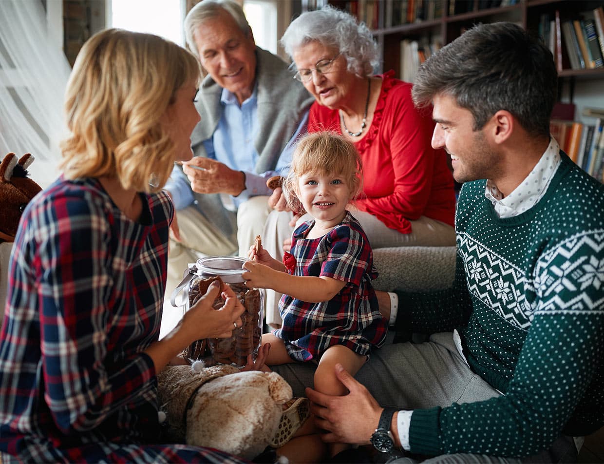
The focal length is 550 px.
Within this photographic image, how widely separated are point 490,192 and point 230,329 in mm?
678

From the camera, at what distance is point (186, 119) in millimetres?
1021

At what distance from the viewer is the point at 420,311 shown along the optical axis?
1514 millimetres

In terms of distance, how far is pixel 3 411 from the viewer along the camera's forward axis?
0.87m

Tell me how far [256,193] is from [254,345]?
102 cm

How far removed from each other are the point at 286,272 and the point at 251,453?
1.70 ft

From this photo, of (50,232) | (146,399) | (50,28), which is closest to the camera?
(50,232)

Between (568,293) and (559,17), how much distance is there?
7.72 feet

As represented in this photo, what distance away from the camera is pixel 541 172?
44.2 inches

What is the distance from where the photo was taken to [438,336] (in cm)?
149

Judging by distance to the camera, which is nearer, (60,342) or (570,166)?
(60,342)

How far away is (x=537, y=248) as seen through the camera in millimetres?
1084

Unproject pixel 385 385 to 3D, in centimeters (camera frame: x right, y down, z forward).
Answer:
(21, 39, 140)

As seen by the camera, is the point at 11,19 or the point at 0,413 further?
the point at 11,19

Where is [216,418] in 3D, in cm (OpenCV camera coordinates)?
(-16, 34, 102)

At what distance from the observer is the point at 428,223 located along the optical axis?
6.65 feet

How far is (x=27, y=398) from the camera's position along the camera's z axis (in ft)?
2.86

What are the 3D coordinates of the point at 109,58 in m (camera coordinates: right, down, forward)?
(-0.32, -0.29, 0.91)

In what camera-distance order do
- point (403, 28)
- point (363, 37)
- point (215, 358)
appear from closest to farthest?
point (215, 358), point (363, 37), point (403, 28)

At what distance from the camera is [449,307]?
4.96ft

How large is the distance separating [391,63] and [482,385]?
3.07 m

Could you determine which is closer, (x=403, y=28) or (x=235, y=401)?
(x=235, y=401)

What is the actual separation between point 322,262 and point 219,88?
1371 millimetres
